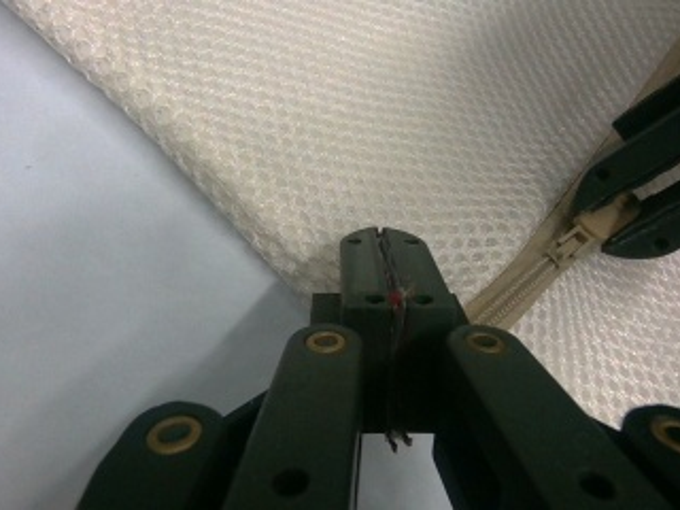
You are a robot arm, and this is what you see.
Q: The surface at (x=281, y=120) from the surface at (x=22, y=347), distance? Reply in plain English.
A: The straight-line distance between the surface at (x=281, y=120) and the surface at (x=22, y=347) is 7.8 cm.
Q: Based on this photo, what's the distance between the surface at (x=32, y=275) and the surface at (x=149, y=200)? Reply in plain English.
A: A straight line from the surface at (x=32, y=275) to the surface at (x=149, y=200) would be 2.9 cm long.
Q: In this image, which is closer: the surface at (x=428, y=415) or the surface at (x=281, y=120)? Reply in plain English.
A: Looking at the surface at (x=428, y=415) and the surface at (x=281, y=120), what sits nearer the lens is the surface at (x=428, y=415).
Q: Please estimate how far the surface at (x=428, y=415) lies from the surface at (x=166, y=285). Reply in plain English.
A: The estimated distance from the surface at (x=166, y=285) to the surface at (x=428, y=415) is 6.3 cm.
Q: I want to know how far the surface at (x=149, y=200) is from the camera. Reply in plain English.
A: In this image, the depth of the surface at (x=149, y=200) is roughly 10.9 cm.
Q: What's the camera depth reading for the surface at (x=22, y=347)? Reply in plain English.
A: The surface at (x=22, y=347) has a depth from the camera of 9.2 cm.
